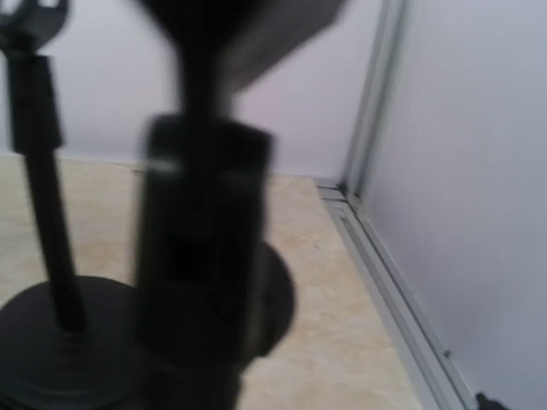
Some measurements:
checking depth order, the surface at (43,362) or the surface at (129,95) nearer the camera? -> surface at (43,362)
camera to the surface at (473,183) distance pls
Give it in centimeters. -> 33.8
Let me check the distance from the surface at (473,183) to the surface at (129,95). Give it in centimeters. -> 36.4
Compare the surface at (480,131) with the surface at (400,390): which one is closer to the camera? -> surface at (400,390)
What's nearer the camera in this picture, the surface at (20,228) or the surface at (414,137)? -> surface at (20,228)
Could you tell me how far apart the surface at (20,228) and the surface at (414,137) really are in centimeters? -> 39.0
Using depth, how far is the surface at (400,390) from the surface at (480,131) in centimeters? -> 21.2
